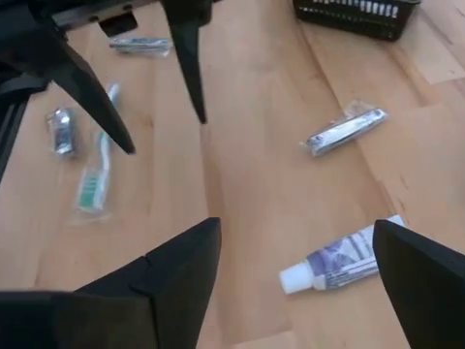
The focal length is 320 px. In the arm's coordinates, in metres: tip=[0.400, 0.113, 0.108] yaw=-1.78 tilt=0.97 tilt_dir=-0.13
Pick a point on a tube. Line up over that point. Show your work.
Tube: at (343, 262)
Spot straight below the gripper: (312, 306)
Gap right in the image ~ 0.022 m
Gap up in the image ~ 0.022 m
Image right, in the arm's axes = (cos(yaw), sin(yaw)) = (cos(-1.78), sin(-1.78)) = (-0.208, -0.978)
Image up, in the arm's axes = (-sin(yaw), cos(yaw)) = (0.978, -0.208)
Move = gap right * image right + gap up * image up = 0.022 * (-0.208, -0.978) + 0.022 * (0.978, -0.208) = (0.017, -0.026) m
Goal = tip + move = (0.400, 0.113) + (0.017, -0.026) = (0.417, 0.087) m
Length of the move = sqrt(0.017**2 + (-0.026)**2) = 0.031 m
Lined up before moving (within 0.02 m)? 0.031 >= 0.02, so no
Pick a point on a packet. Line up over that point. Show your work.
Packet: at (347, 131)
Spot straight below the gripper: (312, 306)
Gap right in the image ~ 0.040 m
Gap up in the image ~ 0.139 m
Image right, in the arm's axes = (cos(yaw), sin(yaw)) = (cos(-1.78), sin(-1.78)) = (-0.208, -0.978)
Image up, in the arm's axes = (-sin(yaw), cos(yaw)) = (0.978, -0.208)
Move = gap right * image right + gap up * image up = 0.040 * (-0.208, -0.978) + 0.139 * (0.978, -0.208) = (0.128, -0.068) m
Goal = tip + move = (0.400, 0.113) + (0.128, -0.068) = (0.528, 0.045) m
Length of the move = sqrt(0.128**2 + (-0.068)**2) = 0.145 m
Lined up before moving (within 0.02 m)? 0.145 >= 0.02, so no
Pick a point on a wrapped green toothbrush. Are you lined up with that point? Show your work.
Wrapped green toothbrush: at (93, 184)
Spot straight below the gripper: (312, 306)
Gap right in the image ~ -0.181 m
Gap up in the image ~ 0.101 m
Image right, in the arm's axes = (cos(yaw), sin(yaw)) = (cos(-1.78), sin(-1.78)) = (-0.208, -0.978)
Image up, in the arm's axes = (-sin(yaw), cos(yaw)) = (0.978, -0.208)
Move = gap right * image right + gap up * image up = -0.181 * (-0.208, -0.978) + 0.101 * (0.978, -0.208) = (0.136, 0.156) m
Goal = tip + move = (0.400, 0.113) + (0.136, 0.156) = (0.536, 0.269) m
Length of the move = sqrt(0.136**2 + 0.156**2) = 0.207 m
Lined up (within 0.02 m)? 0.207 >= 0.02, so no
